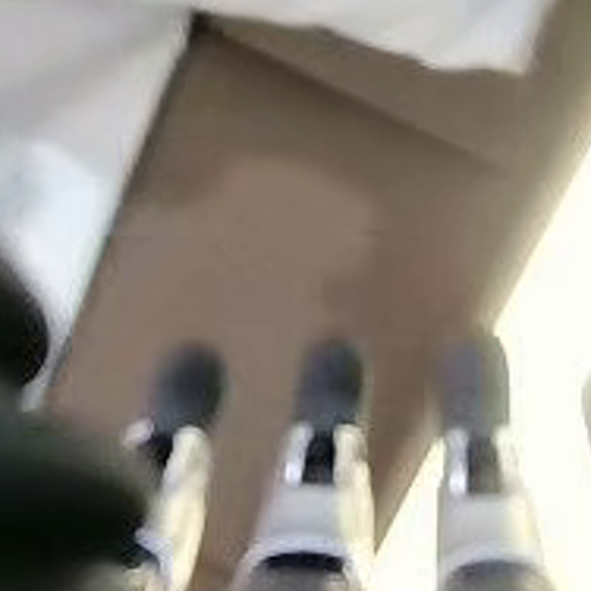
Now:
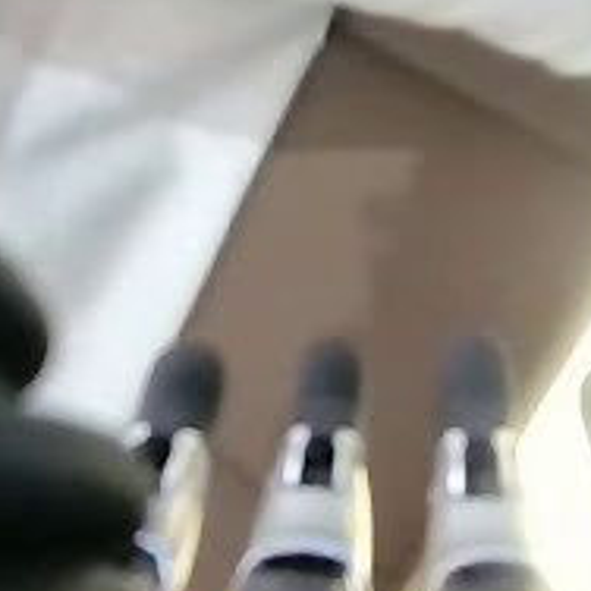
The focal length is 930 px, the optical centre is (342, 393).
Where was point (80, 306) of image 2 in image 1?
out of view
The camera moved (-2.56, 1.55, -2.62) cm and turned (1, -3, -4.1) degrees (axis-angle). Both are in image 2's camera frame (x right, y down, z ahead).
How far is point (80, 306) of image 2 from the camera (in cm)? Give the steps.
In image 1: out of view, so can't triangulate
Estimated depth ≈ 44.1 cm
